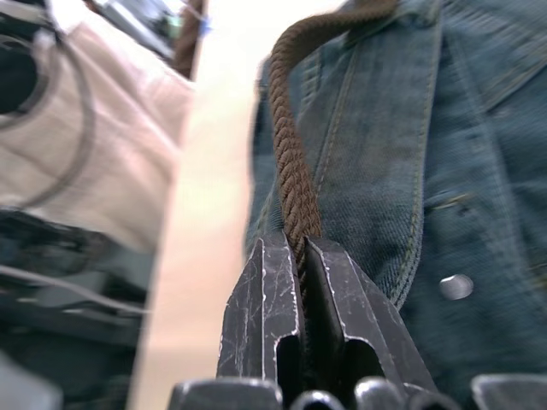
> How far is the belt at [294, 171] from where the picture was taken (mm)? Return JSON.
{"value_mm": 102}
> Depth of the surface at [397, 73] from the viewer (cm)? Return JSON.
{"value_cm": 18.7}
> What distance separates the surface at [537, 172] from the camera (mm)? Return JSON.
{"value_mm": 128}
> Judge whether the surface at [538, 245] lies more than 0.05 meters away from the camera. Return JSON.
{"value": true}
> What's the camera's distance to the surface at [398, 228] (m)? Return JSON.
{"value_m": 0.132}
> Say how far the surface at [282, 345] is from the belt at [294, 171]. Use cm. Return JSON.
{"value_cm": 5.6}
